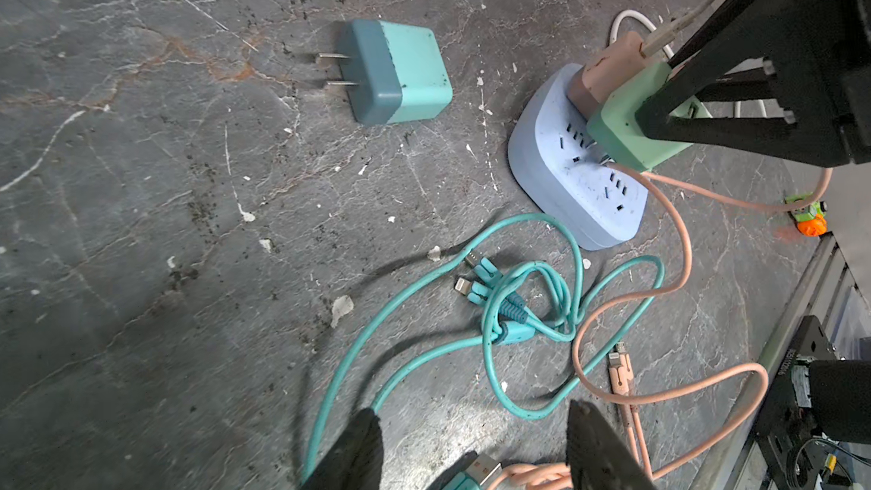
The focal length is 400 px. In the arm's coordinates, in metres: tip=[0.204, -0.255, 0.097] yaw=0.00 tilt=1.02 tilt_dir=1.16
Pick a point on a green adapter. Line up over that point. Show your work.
Green adapter: at (615, 129)
Spot straight below the gripper: (476, 434)
Offset right in the picture ≈ 0.093 m
Offset up in the picture ≈ 0.125 m
Picture right, in the arm's axes = (cos(yaw), sin(yaw)) = (cos(0.00), sin(0.00)) = (1.000, 0.000)
Picture up, in the arm's axes = (-sin(yaw), cos(yaw)) = (0.000, 1.000)
Move = offset right × picture right + offset up × picture up = 0.093 × (1.000, 0.000) + 0.125 × (0.000, 1.000) = (0.093, 0.125) m
Goal = tip + move = (0.204, -0.255) + (0.093, 0.125) = (0.297, -0.130) m
Length of the move = √(0.093² + 0.125²) = 0.156 m
Already lined up (within 0.02 m)? 0.156 ≥ 0.02, so no
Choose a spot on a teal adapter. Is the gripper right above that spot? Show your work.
Teal adapter: at (392, 67)
Spot straight below the gripper: (476, 434)
Offset right in the picture ≈ -0.013 m
Offset up in the picture ≈ 0.139 m
Picture right, in the arm's axes = (cos(yaw), sin(yaw)) = (cos(0.00), sin(0.00)) = (1.000, 0.000)
Picture up, in the arm's axes = (-sin(yaw), cos(yaw)) = (0.000, 1.000)
Move = offset right × picture right + offset up × picture up = -0.013 × (1.000, 0.000) + 0.139 × (0.000, 1.000) = (-0.013, 0.139) m
Goal = tip + move = (0.204, -0.255) + (-0.013, 0.139) = (0.191, -0.116) m
Length of the move = √((-0.013)² + 0.139²) = 0.140 m
Lined up (within 0.02 m)? 0.140 ≥ 0.02, so no
